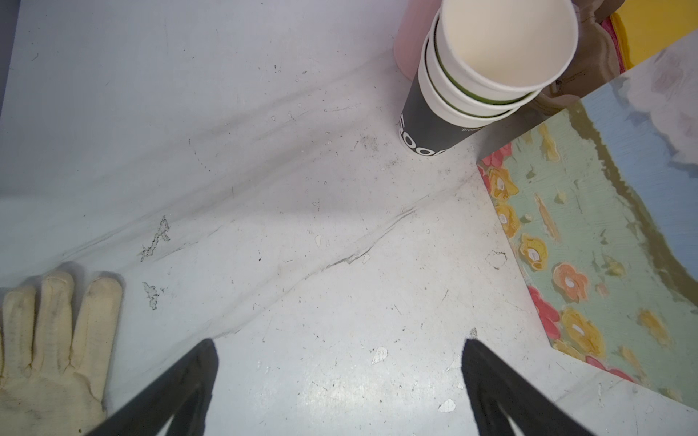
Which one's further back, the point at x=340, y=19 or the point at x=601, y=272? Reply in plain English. Measured from the camera, the farther of the point at x=340, y=19 and the point at x=601, y=272 is the point at x=340, y=19.
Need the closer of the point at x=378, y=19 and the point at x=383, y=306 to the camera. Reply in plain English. Comparing the point at x=378, y=19 and the point at x=383, y=306, the smaller distance from the camera belongs to the point at x=383, y=306.
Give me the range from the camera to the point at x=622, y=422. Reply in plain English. The camera sees the point at x=622, y=422 at a depth of 26.2 centimeters.
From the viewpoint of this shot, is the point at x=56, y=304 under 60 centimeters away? Yes.
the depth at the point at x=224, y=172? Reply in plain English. From where the picture was taken, the point at x=224, y=172 is about 27.5 centimeters away.
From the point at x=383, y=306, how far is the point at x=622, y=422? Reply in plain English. The actual distance between the point at x=383, y=306 and the point at x=622, y=422 is close to 28.0 centimeters.
